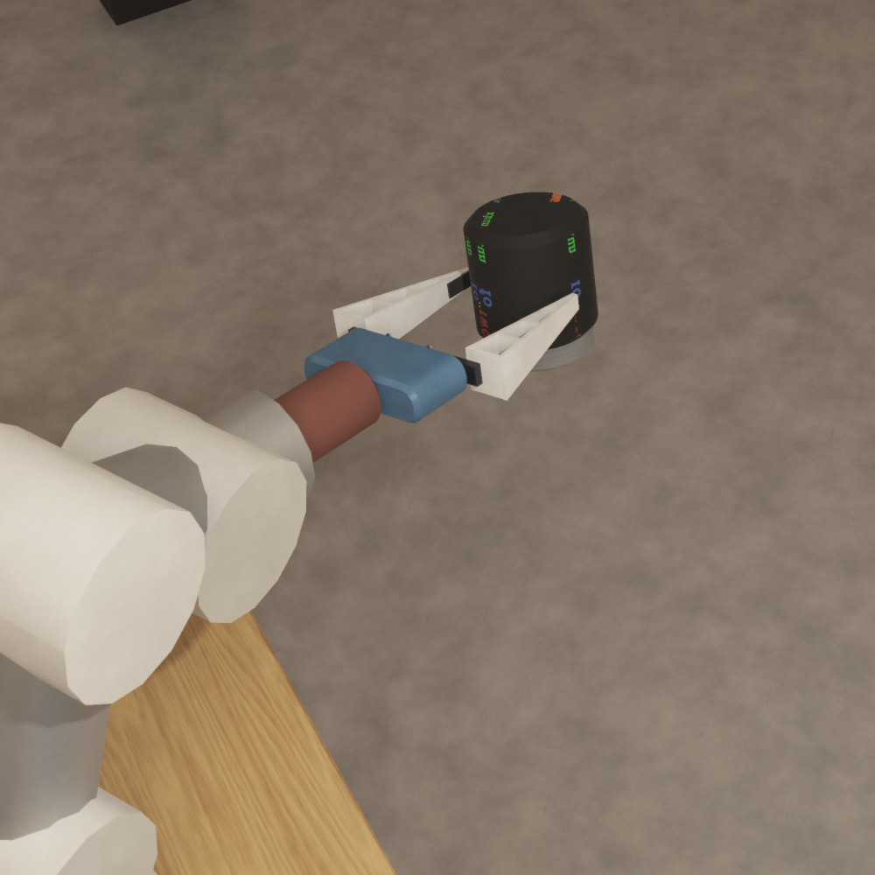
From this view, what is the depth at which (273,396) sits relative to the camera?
2440 millimetres

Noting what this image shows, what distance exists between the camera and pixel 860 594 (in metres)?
2.169

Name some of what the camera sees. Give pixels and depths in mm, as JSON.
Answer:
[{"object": "jar", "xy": [533, 268], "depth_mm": 1159}]

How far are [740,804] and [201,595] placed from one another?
1.163m

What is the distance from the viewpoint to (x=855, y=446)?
2.320m

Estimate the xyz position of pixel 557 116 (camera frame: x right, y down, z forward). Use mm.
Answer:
(182, -485, 2787)

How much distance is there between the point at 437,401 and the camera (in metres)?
1.089

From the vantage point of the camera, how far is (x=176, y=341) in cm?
251.9

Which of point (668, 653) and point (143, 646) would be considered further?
point (668, 653)

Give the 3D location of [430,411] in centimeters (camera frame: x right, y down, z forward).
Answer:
(-0.4, -1.5, 108.8)

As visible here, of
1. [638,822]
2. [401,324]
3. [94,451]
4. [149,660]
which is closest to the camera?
[149,660]

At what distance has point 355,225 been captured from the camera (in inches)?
104.47

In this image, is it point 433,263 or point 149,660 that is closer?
point 149,660

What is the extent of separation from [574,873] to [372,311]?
0.954 meters

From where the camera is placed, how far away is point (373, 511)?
90.52 inches

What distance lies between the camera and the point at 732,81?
2.816 metres

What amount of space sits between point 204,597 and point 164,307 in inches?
64.30

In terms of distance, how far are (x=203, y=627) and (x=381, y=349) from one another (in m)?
0.214
